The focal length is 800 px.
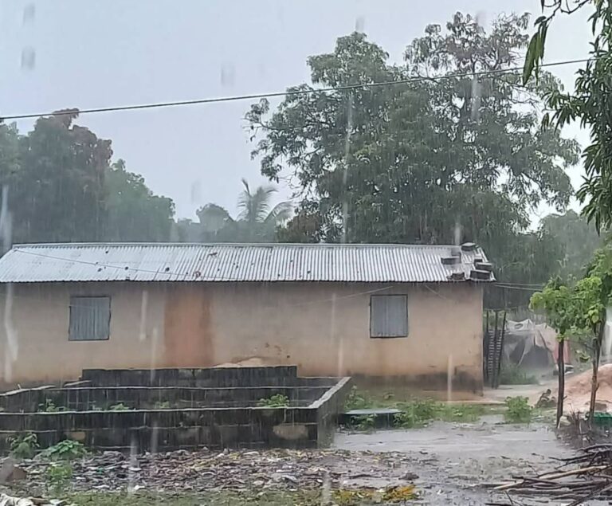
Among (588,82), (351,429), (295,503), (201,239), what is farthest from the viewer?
(201,239)

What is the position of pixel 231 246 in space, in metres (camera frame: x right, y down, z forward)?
(-1.78, -0.15, 19.12)

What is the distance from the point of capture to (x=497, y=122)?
76.2 feet

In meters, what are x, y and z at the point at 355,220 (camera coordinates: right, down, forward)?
(1.44, -0.94, 23.17)

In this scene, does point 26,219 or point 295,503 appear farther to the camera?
point 26,219

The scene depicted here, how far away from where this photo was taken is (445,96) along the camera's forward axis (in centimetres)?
2347

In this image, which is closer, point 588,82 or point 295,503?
point 588,82

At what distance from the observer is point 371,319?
1683 cm

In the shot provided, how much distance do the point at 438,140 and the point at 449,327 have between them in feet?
25.9

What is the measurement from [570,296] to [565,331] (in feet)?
1.47

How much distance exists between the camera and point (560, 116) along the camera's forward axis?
5.30 metres

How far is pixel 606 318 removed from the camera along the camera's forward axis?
9.41 metres

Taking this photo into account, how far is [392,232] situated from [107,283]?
29.8ft

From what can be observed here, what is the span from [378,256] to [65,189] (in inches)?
442

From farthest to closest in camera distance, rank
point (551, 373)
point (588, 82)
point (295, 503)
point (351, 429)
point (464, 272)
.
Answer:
point (551, 373) → point (464, 272) → point (351, 429) → point (295, 503) → point (588, 82)

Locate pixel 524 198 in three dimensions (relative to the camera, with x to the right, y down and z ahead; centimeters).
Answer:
(633, -159, 2317)

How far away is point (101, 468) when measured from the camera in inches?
301

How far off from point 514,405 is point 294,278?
588 centimetres

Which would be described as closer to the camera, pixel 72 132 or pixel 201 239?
pixel 72 132

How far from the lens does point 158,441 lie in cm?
853

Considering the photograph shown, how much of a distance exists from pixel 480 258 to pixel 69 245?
31.7 ft

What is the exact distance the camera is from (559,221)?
1047 inches

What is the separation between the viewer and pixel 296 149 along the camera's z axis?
1013 inches
